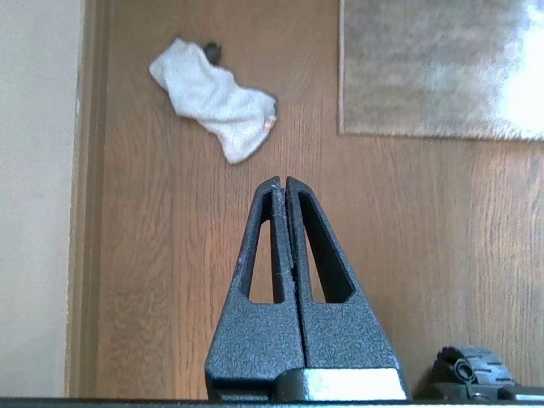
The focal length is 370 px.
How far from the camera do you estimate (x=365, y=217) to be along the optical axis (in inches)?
25.42

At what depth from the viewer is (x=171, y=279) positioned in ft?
2.024

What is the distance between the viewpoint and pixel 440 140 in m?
0.655

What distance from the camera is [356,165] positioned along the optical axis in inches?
25.50

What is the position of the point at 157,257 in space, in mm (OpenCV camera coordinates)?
(-195, 91, 616)

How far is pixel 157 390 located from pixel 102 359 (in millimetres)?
106

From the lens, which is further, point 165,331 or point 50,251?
point 165,331

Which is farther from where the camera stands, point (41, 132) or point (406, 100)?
point (406, 100)

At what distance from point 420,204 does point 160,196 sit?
0.445 meters

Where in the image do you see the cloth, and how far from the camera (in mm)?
(217, 99), 604 mm

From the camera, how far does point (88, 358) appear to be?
0.573m

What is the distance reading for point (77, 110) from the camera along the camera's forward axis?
0.541 metres

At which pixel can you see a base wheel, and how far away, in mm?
(466, 368), 558 mm

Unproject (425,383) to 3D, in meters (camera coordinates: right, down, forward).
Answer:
(0.260, 0.305, 0.638)

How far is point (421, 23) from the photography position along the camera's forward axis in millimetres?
652

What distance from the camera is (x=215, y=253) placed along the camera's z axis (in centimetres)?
62.6

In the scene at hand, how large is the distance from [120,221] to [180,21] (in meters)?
0.358

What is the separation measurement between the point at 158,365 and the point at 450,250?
533 mm
